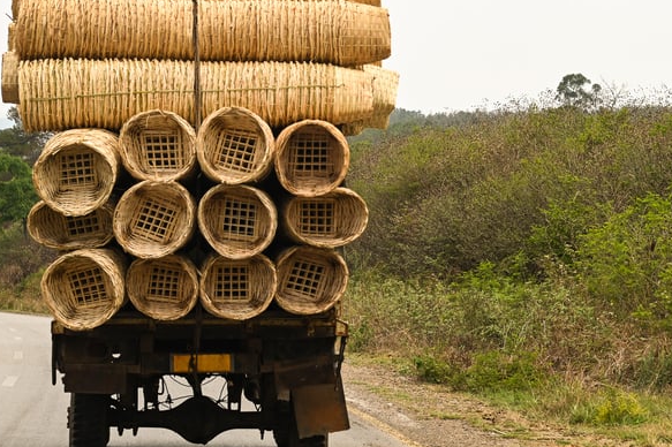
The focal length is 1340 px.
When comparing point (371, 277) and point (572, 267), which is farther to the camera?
point (371, 277)

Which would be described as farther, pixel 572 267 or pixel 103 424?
pixel 572 267

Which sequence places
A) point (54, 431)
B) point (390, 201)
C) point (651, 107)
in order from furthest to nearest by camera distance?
point (390, 201) > point (651, 107) > point (54, 431)

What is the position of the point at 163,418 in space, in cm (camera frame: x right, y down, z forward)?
(-121, 138, 968)

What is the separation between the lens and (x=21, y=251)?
212 ft

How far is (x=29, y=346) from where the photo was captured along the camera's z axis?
2818cm

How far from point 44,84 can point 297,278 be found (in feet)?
6.95

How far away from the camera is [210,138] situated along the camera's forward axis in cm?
889

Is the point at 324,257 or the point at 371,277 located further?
the point at 371,277

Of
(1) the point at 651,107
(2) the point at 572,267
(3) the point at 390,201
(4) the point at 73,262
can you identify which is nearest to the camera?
(4) the point at 73,262

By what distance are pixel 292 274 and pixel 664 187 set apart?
15.8 meters

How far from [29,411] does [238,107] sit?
7362 millimetres

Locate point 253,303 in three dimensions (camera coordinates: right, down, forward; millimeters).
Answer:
(-536, 522, 8885)

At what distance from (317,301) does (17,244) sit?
5833 centimetres

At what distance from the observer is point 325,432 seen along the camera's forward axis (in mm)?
9341

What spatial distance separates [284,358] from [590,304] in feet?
34.3

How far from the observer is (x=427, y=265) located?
3010cm

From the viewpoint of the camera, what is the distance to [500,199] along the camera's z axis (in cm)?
2723

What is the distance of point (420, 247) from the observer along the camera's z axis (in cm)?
3071

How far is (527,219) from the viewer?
26.5 metres

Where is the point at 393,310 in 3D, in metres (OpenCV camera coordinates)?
(1.07, 1.62, 24.99)

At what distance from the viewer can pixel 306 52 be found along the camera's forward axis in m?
9.33

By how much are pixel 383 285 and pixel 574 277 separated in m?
9.72
